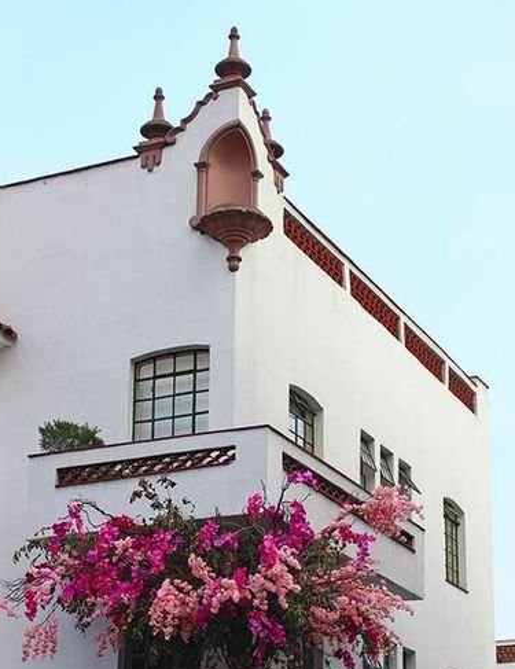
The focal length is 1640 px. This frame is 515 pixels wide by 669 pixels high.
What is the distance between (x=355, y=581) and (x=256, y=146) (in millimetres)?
6602

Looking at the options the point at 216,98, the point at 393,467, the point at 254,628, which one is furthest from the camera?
the point at 393,467

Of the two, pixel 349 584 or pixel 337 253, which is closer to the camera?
pixel 349 584

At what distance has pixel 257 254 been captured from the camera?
23.1 meters

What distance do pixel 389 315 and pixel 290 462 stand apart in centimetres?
819

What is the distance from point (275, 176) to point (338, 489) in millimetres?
4821

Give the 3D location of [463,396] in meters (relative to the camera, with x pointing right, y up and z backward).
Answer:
(4.07, -1.22, -32.34)

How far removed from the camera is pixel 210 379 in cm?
2202

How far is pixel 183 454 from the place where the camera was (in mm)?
20787

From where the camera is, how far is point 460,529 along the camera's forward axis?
30.8 m

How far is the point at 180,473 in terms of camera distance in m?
20.7

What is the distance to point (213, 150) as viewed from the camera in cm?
2309

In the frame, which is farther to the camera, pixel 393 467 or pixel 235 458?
pixel 393 467

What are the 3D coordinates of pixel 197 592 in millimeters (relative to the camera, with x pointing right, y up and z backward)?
(-700, -2993, -18978)

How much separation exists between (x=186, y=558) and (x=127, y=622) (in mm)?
1081

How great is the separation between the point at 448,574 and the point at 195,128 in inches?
419

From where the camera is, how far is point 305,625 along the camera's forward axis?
19807 millimetres

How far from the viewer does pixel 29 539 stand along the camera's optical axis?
21.6 metres

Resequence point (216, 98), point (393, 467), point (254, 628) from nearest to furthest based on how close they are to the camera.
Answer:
1. point (254, 628)
2. point (216, 98)
3. point (393, 467)

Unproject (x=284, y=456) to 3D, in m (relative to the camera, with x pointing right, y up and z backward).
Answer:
(0.35, -1.55, -20.69)

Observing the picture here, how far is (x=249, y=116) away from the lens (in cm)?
2344

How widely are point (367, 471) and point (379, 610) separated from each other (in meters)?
6.41
